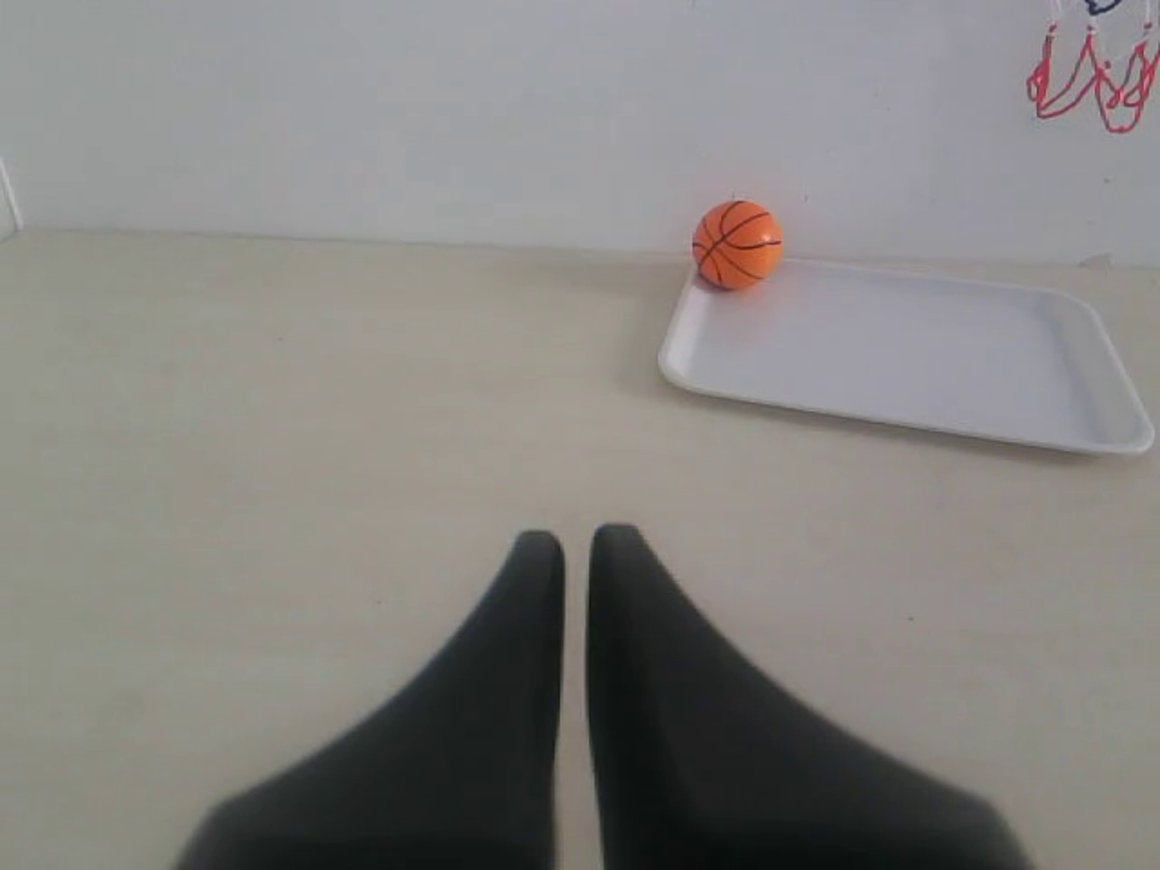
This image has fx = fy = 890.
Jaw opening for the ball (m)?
about 0.059 m
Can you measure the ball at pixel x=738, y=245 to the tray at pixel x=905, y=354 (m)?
about 0.128 m
